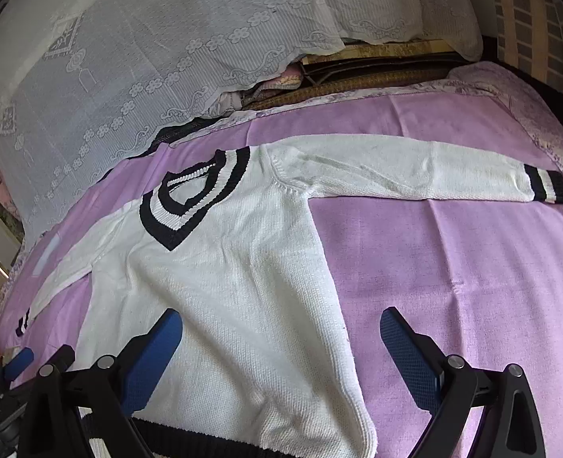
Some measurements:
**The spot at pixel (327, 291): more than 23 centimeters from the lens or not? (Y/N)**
N

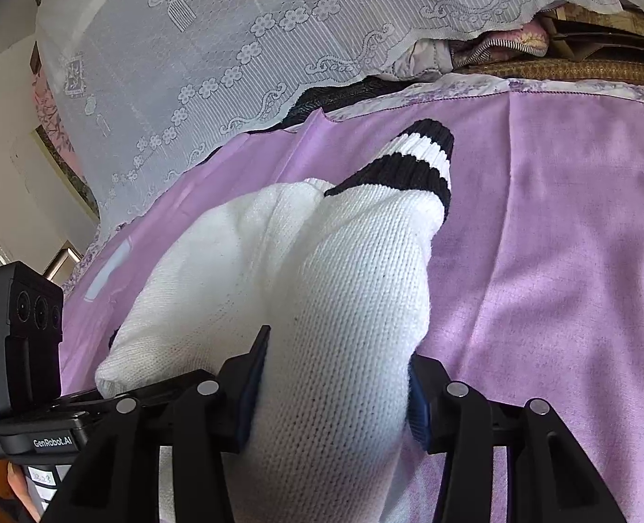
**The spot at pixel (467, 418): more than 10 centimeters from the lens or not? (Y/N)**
N

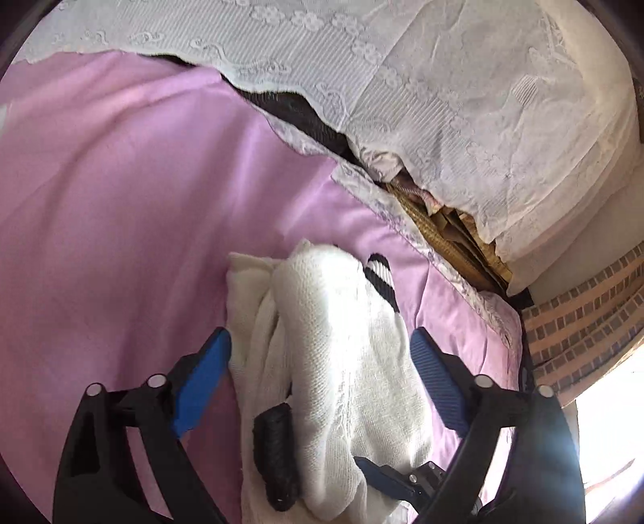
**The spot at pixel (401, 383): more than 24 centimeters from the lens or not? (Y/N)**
N

